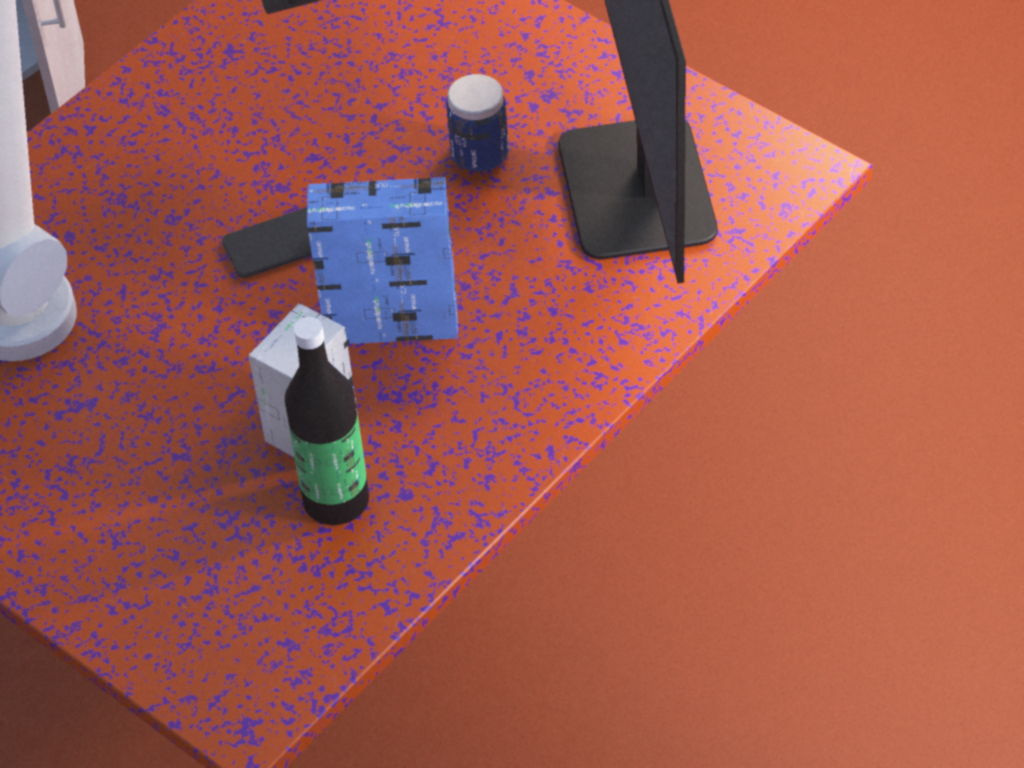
**I'd like the distance from the camera to the bottle near (325, 432). Give it in m.**
The estimated depth of the bottle near (325, 432) from the camera is 2.84 m.

**How far is the phone near (269, 244) from me, looking through this camera? Give it in m.**
The depth at the phone near (269, 244) is 3.23 m.

**what is distance of the jar near (477, 123) to the camera
Give it in m.**
The z-distance from the camera to the jar near (477, 123) is 3.23 m.

**If I drew a straight line from the box near (384, 258) to point (541, 496), how long would it be? Give it in m.**
Measured point to point, the box near (384, 258) and point (541, 496) are 0.33 m apart.

**Camera distance of the box near (384, 258)? Give it in m.**
Measured from the camera, the box near (384, 258) is 3.02 m away.

